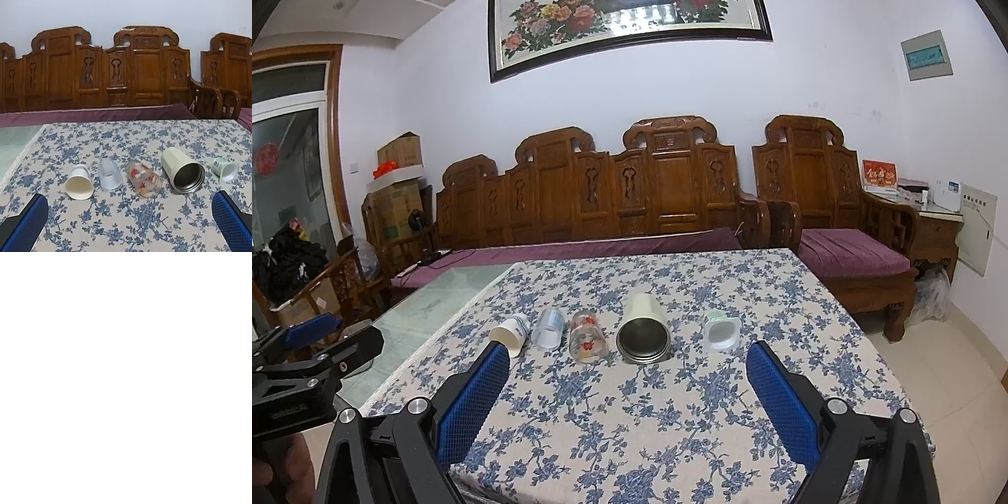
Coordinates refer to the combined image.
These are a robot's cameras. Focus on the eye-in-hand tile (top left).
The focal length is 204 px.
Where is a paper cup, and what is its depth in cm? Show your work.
Position in the image: (80, 183)
Endpoints: (73, 167), (82, 200)
Size in pixels = √((82 - 73)² + (200 - 167)²) = 34 px
True size ≈ 8.5 cm
Distance from the camera = focal length · true size / size in pixels = 204 · 8.5 / 34 = 51.0 cm
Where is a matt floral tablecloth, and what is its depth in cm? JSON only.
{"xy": [131, 229], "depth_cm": 39.7}
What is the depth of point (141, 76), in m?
1.558
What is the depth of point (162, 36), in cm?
148.9
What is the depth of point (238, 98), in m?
1.040
